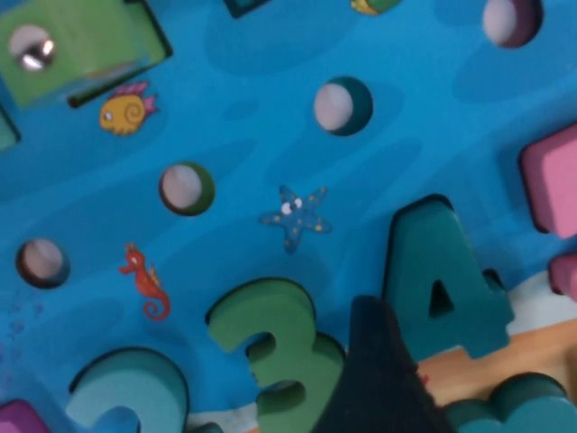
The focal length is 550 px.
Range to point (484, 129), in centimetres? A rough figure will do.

12 cm

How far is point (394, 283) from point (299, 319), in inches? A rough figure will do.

1 in

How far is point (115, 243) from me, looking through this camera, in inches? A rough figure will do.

5 in

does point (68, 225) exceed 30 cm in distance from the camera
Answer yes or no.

no

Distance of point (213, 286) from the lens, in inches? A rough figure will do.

5 in

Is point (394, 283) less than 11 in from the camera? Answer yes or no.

yes

